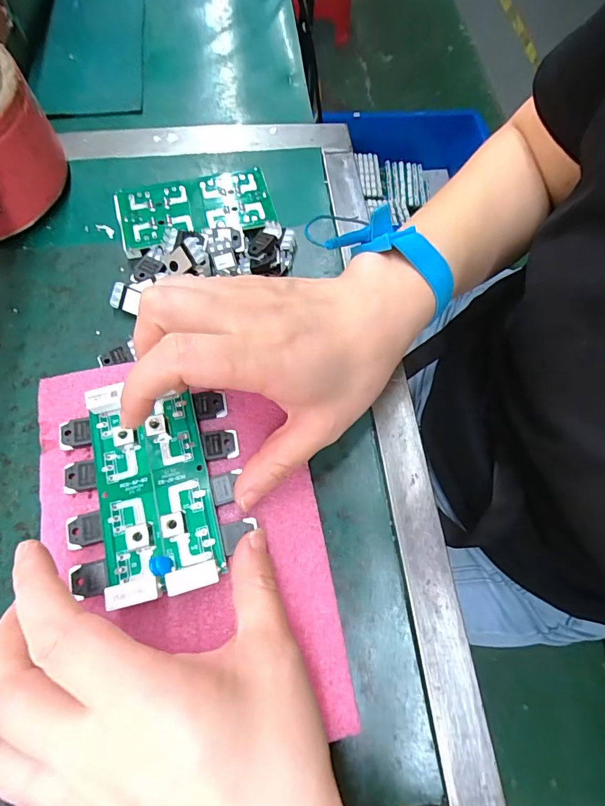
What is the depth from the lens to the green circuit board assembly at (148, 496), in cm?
21.0
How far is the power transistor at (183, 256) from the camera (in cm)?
26.6
